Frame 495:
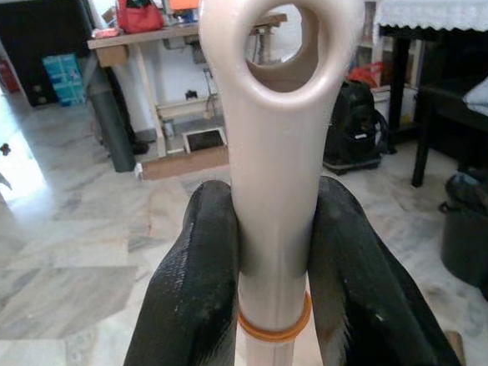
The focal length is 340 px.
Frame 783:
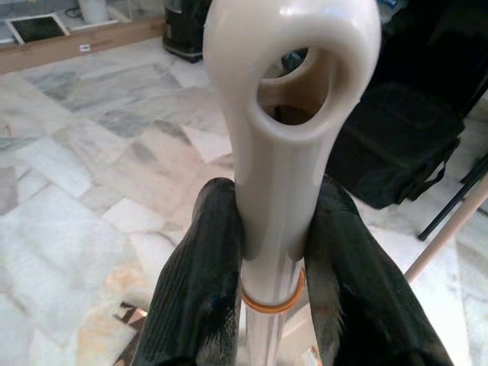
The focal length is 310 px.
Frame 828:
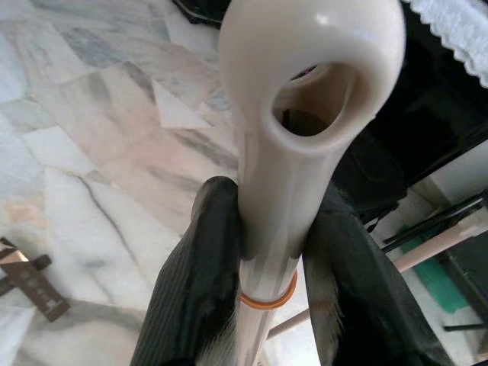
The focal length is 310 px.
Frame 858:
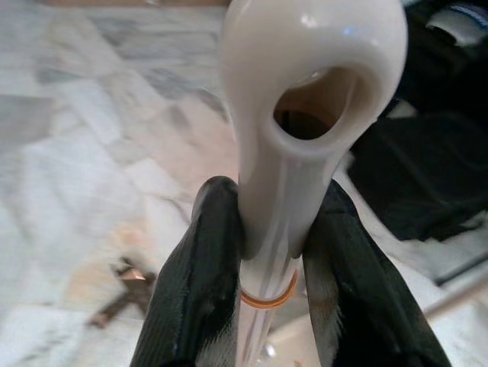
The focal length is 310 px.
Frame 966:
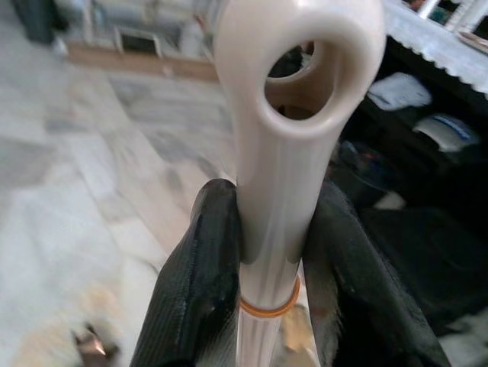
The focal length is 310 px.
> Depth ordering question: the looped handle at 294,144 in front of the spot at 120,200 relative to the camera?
Yes.
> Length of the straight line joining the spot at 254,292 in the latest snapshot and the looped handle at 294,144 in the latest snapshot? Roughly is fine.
I'd say 6 centimetres.
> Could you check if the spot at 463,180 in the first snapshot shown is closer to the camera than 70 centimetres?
No.
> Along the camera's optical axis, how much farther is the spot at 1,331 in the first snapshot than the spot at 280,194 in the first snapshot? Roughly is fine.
Estimated 104 centimetres.
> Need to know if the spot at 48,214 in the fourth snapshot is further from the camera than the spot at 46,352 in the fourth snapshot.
Yes.
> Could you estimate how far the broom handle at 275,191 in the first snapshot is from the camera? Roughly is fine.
Estimated at 7 centimetres.
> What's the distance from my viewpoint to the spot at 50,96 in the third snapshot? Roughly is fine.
101 centimetres from the camera.
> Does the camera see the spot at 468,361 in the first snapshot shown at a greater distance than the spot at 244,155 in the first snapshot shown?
Yes.
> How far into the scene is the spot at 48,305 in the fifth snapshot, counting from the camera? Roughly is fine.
I'd estimate 82 centimetres.
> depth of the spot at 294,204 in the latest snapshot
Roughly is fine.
Looks like 7 centimetres.
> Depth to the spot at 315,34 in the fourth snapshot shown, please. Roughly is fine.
The spot at 315,34 in the fourth snapshot shown sits about 8 centimetres away.
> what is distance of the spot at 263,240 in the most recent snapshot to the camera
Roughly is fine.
It's about 8 centimetres away.
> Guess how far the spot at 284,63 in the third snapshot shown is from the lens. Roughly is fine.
Looks like 9 centimetres.
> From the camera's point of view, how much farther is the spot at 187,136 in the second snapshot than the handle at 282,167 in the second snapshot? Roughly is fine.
Roughly 129 centimetres farther from the camera.
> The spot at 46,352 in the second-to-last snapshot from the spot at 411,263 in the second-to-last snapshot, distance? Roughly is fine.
I'd say 107 centimetres.
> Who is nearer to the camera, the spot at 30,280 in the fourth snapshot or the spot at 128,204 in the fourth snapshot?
The spot at 30,280 in the fourth snapshot sits closer.
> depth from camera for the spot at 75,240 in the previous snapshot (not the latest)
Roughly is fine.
Maybe 87 centimetres.
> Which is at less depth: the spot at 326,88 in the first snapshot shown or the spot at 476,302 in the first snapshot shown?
The spot at 326,88 in the first snapshot shown.
